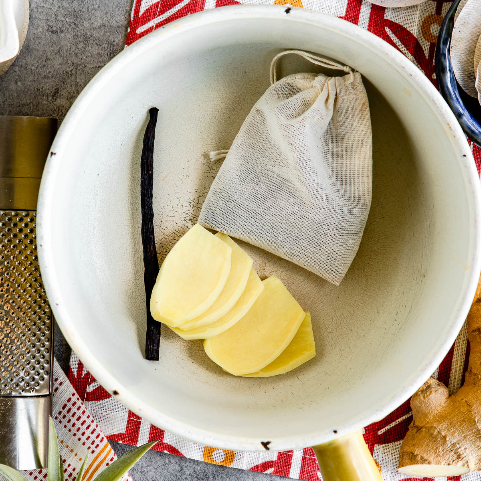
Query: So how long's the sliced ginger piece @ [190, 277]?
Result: 0.047 m
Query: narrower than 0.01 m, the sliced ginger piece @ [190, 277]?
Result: nope
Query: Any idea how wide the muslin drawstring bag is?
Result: 0.075 m
